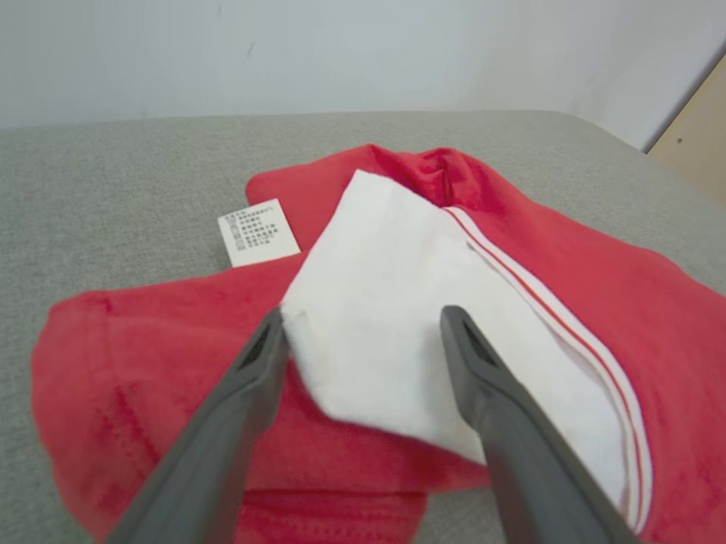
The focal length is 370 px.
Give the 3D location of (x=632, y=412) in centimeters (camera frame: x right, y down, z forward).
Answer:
(9.2, 4.8, 12.2)

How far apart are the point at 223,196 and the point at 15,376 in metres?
0.119

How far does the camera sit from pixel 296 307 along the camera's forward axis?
0.111 m

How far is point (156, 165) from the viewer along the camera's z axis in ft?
0.680

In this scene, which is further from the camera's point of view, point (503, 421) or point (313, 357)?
point (313, 357)

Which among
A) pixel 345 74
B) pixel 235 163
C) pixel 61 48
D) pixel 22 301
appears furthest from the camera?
pixel 345 74

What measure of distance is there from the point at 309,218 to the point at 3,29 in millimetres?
376

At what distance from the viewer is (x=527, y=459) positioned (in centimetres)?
6.4

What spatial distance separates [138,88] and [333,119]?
0.230m

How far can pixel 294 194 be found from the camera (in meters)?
0.166

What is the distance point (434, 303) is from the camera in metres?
0.130

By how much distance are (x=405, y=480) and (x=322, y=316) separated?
0.052 metres

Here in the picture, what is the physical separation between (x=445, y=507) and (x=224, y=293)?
101 mm

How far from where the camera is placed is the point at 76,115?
1.232ft

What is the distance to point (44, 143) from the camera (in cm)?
21.0

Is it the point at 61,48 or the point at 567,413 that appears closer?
the point at 567,413

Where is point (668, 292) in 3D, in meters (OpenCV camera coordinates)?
(0.159, 0.010, 0.189)

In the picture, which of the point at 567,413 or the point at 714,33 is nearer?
the point at 567,413

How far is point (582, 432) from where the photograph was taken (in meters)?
0.115

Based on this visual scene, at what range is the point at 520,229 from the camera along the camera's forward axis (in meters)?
0.186

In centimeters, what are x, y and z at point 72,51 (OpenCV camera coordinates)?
(-27.4, -21.0, 34.1)

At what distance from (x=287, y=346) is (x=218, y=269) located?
75 mm

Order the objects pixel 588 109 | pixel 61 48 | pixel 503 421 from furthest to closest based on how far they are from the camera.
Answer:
pixel 588 109 > pixel 61 48 > pixel 503 421
